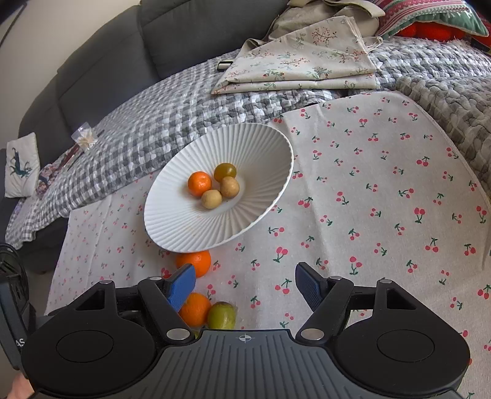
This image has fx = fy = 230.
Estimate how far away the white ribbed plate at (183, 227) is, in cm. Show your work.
Real size: about 21.1 cm
Edge pixels: (149, 236), (286, 137)
Apparent size = sqrt((286 - 149)^2 + (236 - 137)^2) = 169 px
Distance from the camera = focal length * real size / apparent size = 230 * 21.1 / 169 = 28.7 cm
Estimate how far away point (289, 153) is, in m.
0.256
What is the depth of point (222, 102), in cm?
38.6
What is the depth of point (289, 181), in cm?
28.4
